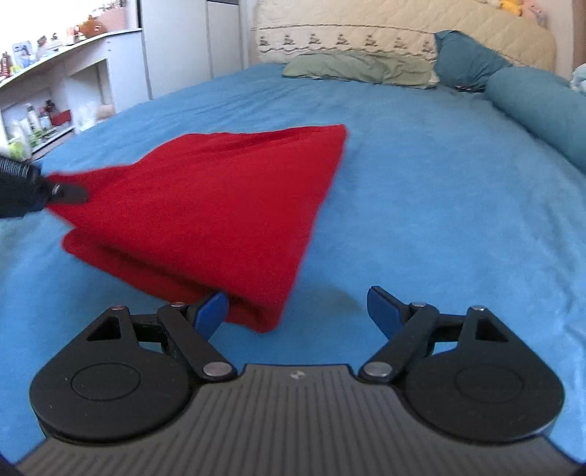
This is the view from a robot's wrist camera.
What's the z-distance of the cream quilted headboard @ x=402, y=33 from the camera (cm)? 102.5 cm
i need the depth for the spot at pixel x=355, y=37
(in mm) 1126 mm
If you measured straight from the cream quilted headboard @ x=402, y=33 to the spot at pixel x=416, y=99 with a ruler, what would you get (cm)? 75.4 cm
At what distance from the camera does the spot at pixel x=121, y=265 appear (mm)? 151 mm
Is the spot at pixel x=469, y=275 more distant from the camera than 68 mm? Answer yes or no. yes
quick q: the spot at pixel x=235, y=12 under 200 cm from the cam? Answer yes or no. yes
